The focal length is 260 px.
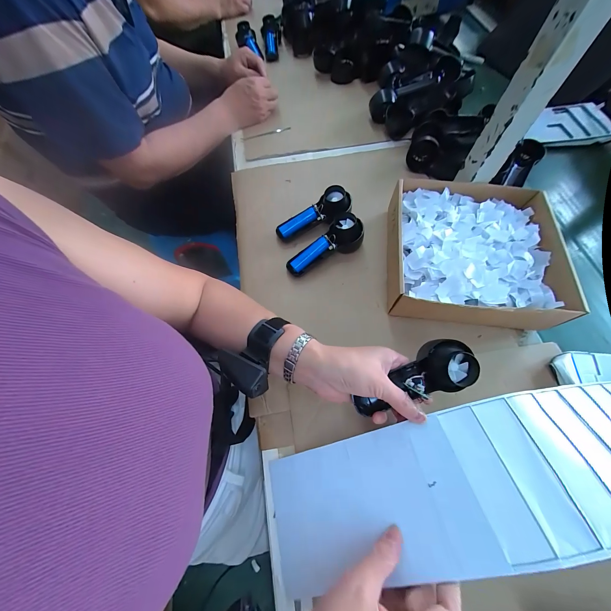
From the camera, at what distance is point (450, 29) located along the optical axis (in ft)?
2.74

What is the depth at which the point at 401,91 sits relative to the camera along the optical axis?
58.6 centimetres

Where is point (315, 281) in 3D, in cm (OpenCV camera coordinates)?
(1.7, -4.3, 46.2)

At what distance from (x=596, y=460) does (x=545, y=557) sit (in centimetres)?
10.9

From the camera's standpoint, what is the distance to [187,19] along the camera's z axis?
0.83 metres

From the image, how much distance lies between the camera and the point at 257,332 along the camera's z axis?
1.018 feet

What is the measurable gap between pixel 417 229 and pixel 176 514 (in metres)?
0.46

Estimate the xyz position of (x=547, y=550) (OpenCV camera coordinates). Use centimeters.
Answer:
(19.6, 19.7, 20.7)

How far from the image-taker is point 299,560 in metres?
0.28

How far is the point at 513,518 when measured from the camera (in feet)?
0.74

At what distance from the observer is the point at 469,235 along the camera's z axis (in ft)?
1.34

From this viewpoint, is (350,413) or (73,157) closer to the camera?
(350,413)

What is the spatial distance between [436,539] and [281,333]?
249 mm

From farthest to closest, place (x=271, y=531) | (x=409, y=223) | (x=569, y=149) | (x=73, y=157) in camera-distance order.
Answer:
(x=569, y=149), (x=73, y=157), (x=409, y=223), (x=271, y=531)

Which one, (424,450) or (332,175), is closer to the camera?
(424,450)

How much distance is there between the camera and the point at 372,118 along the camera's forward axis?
631 mm

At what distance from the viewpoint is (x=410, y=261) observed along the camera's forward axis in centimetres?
39.4

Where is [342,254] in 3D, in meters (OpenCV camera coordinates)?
(0.067, -0.093, 0.467)

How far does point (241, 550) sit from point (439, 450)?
0.38 meters

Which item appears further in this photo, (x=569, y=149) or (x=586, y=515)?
(x=569, y=149)

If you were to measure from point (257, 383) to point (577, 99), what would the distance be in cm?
102.3

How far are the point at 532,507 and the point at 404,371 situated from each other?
15.0 cm

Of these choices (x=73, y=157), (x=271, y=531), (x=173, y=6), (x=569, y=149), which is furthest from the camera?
(x=173, y=6)
